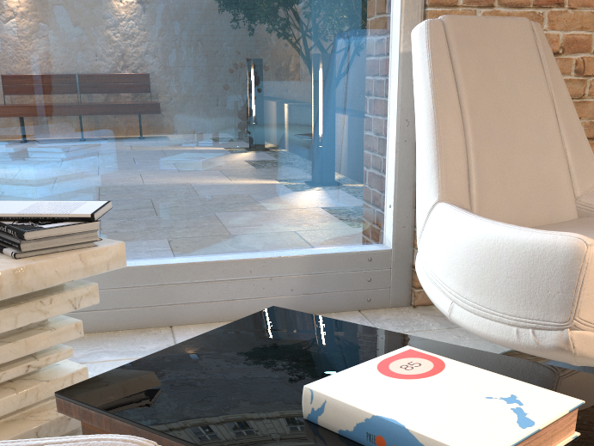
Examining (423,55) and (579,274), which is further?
(423,55)

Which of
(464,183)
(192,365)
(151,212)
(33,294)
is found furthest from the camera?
(151,212)

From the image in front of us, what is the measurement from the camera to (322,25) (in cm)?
264

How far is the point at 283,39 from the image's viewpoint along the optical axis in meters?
2.62

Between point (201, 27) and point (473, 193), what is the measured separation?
1041mm

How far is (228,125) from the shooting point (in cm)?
262

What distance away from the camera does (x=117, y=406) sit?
1.18m

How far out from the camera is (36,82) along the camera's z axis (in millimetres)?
2460

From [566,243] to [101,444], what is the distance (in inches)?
44.3

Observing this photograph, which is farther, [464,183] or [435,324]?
[435,324]

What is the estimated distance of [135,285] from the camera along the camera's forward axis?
8.47 ft

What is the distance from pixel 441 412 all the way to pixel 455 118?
1310 millimetres

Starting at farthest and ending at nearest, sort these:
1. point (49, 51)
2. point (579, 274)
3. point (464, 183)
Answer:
point (49, 51) → point (464, 183) → point (579, 274)

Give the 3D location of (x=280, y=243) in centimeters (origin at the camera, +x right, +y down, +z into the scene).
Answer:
(-6, 8, 274)

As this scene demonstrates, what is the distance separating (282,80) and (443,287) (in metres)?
1.06

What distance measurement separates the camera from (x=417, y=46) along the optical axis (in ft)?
7.44

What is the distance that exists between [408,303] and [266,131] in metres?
0.83

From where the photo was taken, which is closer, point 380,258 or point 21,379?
point 21,379

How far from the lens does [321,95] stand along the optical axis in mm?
2682

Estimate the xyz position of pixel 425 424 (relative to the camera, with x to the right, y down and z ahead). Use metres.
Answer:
(0.17, 0.27, 0.98)

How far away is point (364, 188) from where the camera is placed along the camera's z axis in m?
2.78

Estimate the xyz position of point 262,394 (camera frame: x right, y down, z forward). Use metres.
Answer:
(-0.06, 0.28, 1.22)

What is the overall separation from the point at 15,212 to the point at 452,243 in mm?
1015
